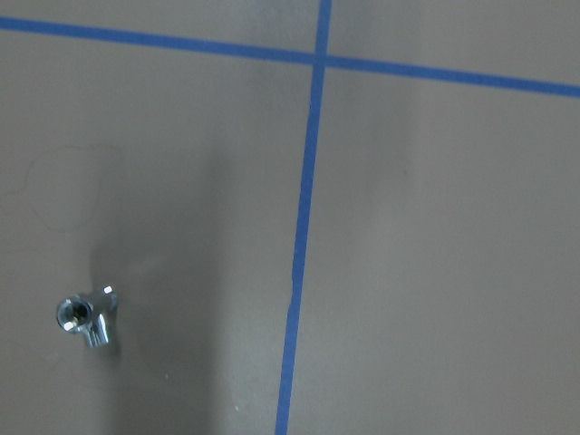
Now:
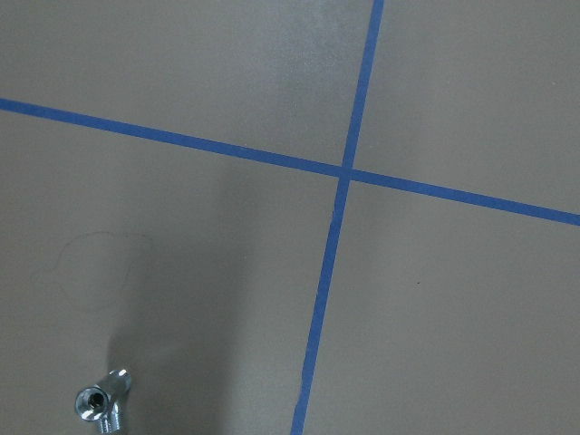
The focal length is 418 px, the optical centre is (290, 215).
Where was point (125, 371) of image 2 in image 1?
[110, 288]
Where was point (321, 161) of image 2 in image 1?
[292, 50]
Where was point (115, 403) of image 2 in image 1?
[100, 316]
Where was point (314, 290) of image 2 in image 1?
[296, 188]
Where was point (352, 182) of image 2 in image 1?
[327, 69]
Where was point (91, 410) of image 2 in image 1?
[75, 321]
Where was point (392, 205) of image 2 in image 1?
[373, 91]
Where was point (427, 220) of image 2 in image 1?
[411, 104]
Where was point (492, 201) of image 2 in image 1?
[479, 78]
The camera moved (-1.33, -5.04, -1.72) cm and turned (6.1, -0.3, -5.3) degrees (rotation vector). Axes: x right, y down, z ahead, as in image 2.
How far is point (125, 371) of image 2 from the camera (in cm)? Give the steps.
Same point in image 1: (110, 288)
Lens distortion: small
Without the rotation = (110, 288) rotated by (-6.1, 0.3, 5.3) degrees = (100, 317)
Disparity in y = 317 - 371 = -54 px
Pixels from centre = 317 - 215 = 102 px
Depth = (focal length * move down - pixels from centre * move ahead) / disparity = (418 * (-5.04) - 102 * (-1.72)) / (-54) = (-2106.72 - (-175.44)) / (-54) = -1931.28 / (-54) = 35.8 cm
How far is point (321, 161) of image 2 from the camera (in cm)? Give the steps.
Same point in image 1: (292, 50)
Lens distortion: small
Without the rotation = (292, 50) rotated by (-6.1, 0.3, 5.3) degrees = (307, 100)
Disparity in y = 100 - 161 = -61 px
Pixels from centre = 100 - 215 = -115 px
Depth = (focal length * move down - pixels from centre * move ahead) / disparity = (418 * (-5.04) - (-115) * (-1.72)) / (-61) = (-2106.72 - 197.8) / (-61) = -2304.52 / (-61) = 37.8 cm
